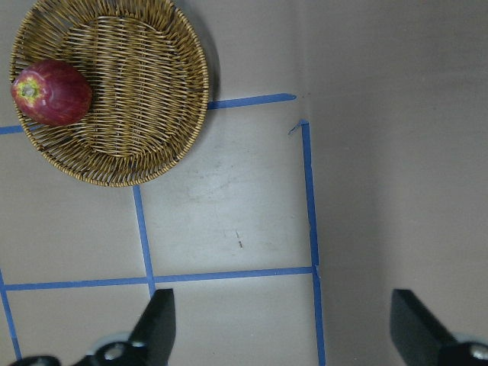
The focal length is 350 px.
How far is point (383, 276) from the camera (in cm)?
48.1
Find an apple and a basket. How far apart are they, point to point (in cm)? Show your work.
Apple: at (51, 93), depth: about 40.4 cm
Basket: at (136, 49), depth: about 44.8 cm
Difference across the image: about 10.6 cm
Depth difference = 44.8 - 40.4 = 4.4 cm
Total distance = sqrt(difference across the image^2 + depth difference^2) = sqrt(10.6^2 + 4.4^2) = 11.5 cm
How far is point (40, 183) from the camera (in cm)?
49.9
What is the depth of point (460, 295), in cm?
47.7
